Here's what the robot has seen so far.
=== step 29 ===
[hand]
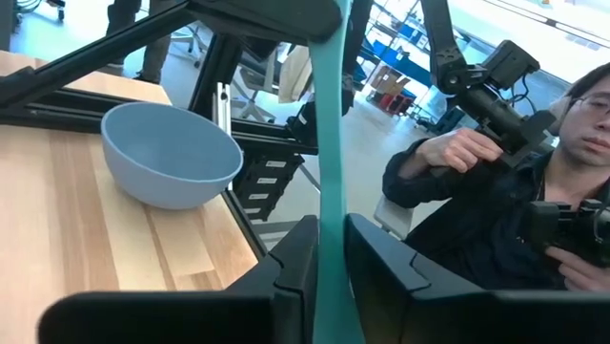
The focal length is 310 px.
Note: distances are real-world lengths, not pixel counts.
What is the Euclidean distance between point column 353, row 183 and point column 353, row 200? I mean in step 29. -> It comes to 297mm.
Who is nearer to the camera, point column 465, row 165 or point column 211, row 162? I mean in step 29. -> Closer: point column 211, row 162
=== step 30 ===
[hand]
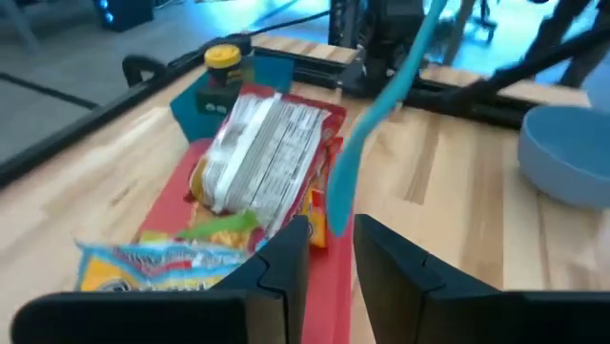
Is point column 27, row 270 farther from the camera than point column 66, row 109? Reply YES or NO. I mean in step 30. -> NO
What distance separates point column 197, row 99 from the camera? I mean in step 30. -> I'd estimate 412mm.
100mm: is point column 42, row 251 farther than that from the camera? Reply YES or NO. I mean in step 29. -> YES
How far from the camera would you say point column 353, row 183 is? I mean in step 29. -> I'd say 2734mm.
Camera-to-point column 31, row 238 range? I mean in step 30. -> Roughly 338mm.
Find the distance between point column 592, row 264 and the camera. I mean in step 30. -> That's 317mm.
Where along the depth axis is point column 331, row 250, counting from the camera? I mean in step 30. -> 316mm, roughly.
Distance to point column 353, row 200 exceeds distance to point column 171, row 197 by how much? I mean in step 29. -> 2156mm behind.
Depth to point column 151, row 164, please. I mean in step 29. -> It's 383mm away.
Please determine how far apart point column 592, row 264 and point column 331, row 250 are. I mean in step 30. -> That's roughly 271mm.
